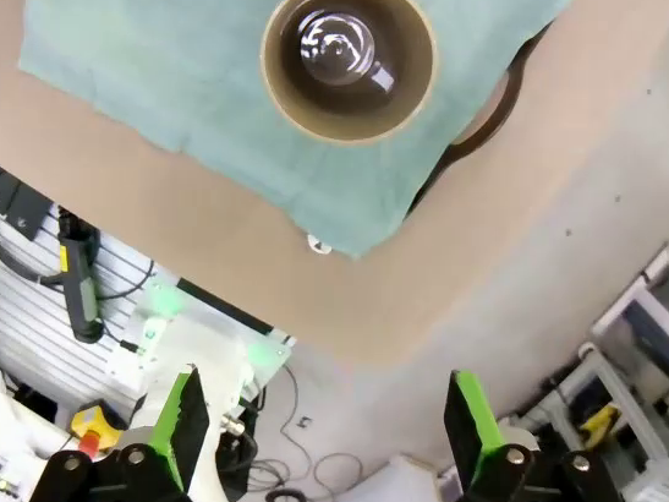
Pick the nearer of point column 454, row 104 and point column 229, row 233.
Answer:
point column 454, row 104
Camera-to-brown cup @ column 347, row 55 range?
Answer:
319 millimeters
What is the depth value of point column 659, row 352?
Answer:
1467 millimeters
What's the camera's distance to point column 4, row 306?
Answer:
625 millimeters
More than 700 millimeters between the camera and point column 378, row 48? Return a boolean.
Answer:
false
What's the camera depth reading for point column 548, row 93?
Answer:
363 millimeters
